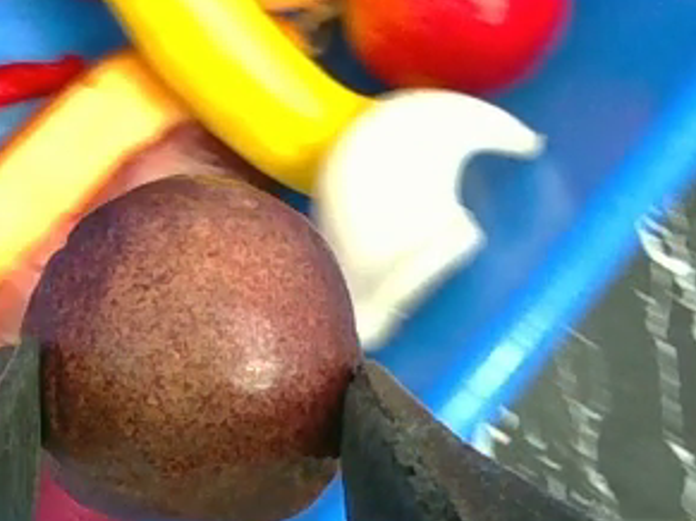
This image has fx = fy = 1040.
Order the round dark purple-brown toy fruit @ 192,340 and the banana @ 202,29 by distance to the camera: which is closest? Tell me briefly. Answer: the round dark purple-brown toy fruit
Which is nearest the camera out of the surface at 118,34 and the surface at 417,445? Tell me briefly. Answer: The surface at 417,445, it seems.
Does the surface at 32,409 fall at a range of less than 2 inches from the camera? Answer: No.
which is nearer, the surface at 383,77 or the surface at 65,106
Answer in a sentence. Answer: The surface at 65,106 is closer.
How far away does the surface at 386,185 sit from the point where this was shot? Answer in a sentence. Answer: It's about 12.0 inches away.
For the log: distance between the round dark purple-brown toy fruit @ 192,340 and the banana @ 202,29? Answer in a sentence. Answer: The distance is about 7.3 inches.
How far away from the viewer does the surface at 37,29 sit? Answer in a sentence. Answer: Its depth is about 13.1 inches.
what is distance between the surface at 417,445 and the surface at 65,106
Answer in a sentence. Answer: They're about 9.3 inches apart.
